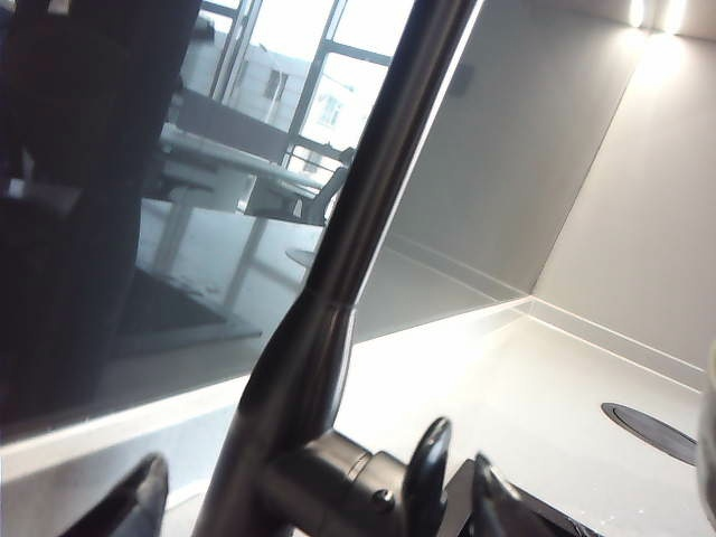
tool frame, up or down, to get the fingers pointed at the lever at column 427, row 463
down

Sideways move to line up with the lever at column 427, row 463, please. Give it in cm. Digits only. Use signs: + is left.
-2.4

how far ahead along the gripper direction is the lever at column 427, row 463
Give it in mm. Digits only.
21

